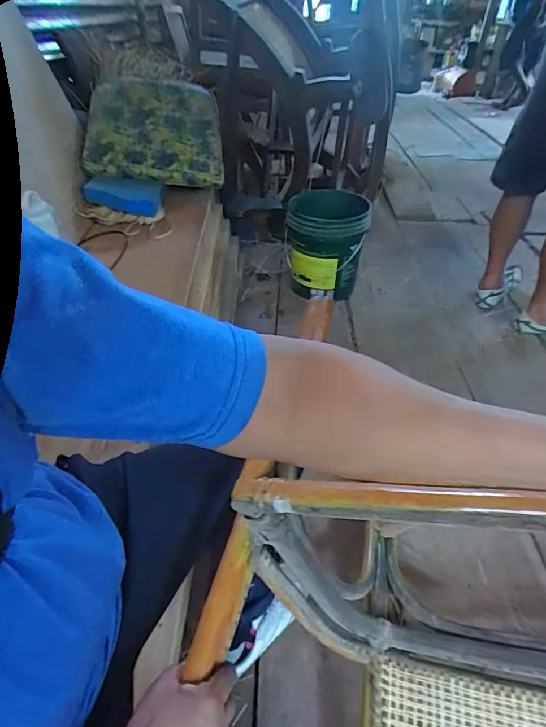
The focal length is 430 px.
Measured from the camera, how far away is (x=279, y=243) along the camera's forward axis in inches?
72.00

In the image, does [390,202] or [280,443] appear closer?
[280,443]

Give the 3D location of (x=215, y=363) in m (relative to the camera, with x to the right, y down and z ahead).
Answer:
(-0.032, 0.000, 0.240)

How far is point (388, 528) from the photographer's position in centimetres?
84.0

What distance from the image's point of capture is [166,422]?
24.3 cm

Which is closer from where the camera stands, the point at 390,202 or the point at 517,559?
the point at 517,559

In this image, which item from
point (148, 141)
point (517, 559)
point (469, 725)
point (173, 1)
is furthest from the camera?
point (173, 1)

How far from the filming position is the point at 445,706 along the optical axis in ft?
1.997

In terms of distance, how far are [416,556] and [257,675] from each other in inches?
15.05

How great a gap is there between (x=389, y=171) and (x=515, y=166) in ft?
4.379

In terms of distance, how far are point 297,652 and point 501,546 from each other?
0.462 m

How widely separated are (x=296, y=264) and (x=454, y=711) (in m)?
1.283

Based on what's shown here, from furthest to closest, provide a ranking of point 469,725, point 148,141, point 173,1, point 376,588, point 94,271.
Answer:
1. point 173,1
2. point 148,141
3. point 376,588
4. point 469,725
5. point 94,271

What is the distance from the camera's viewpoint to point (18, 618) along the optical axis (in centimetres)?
29.0

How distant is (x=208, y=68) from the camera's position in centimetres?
208.5

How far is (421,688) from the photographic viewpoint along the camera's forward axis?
62.9 centimetres

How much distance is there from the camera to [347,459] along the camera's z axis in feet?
0.924

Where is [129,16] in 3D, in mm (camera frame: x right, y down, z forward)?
(-754, -1820, 2232)

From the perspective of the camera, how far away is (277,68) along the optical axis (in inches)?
63.26

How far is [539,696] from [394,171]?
2.501 m

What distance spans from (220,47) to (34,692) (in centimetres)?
229.2

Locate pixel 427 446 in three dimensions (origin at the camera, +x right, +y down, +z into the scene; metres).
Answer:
(0.103, 0.055, 0.283)

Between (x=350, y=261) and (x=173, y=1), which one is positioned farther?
(x=173, y=1)
